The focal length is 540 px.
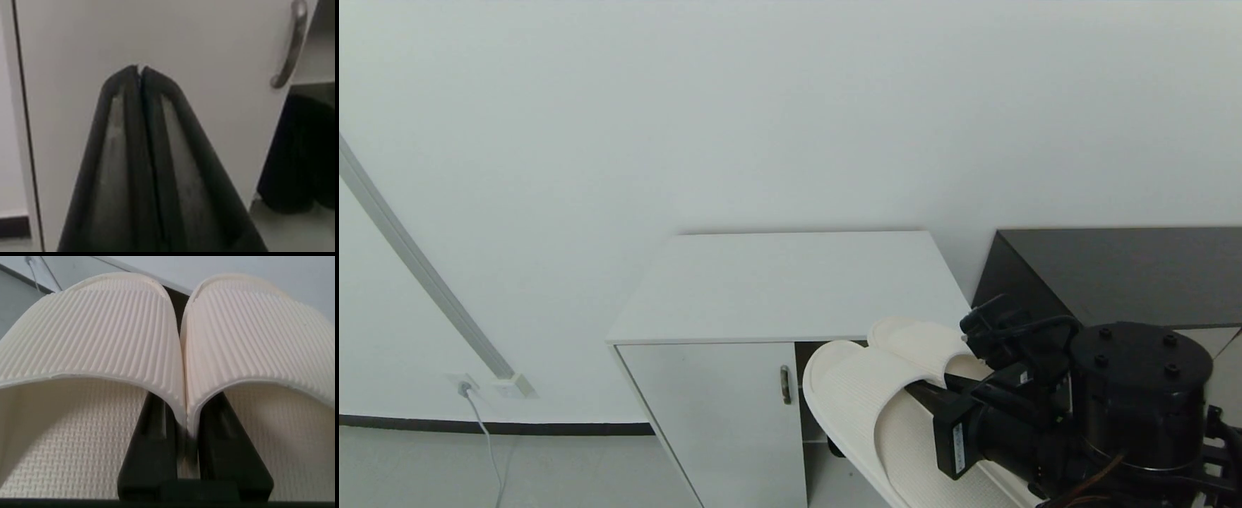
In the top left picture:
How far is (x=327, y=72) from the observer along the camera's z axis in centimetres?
59.3

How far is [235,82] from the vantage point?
0.470 m

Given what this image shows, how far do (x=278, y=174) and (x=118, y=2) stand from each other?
1.469 ft

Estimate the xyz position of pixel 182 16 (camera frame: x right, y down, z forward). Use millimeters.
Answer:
(10, -82, 405)

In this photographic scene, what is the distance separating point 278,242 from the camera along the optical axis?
93.8 centimetres

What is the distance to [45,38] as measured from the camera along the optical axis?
1.251 ft

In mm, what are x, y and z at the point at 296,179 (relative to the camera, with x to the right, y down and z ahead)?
(173, 72, 764)

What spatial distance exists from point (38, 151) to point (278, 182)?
1.297 feet

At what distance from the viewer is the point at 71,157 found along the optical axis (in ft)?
1.567

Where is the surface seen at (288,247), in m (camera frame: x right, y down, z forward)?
(0.199, 0.204, 0.941)

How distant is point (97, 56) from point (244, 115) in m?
0.162

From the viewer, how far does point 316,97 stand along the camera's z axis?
2.938ft

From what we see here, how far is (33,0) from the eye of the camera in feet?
1.173

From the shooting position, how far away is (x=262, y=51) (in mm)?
452

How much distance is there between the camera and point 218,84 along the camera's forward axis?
46.5 centimetres
